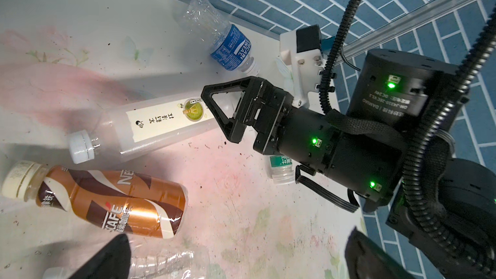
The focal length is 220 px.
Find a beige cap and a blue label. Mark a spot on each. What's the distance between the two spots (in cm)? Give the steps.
Beige cap: at (19, 177), depth ≈ 19.9 cm
Blue label: at (233, 50), depth ≈ 37.4 cm
Difference across the image ≈ 24.4 cm
Depth difference = 37.4 - 19.9 = 17.5 cm
Straight-line distance = √(difference across the image² + depth difference²) = √(24.4² + 17.5²) = 30.0 cm
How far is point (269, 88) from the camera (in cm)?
22.2
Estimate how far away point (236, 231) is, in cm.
35.9
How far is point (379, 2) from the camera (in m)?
0.531
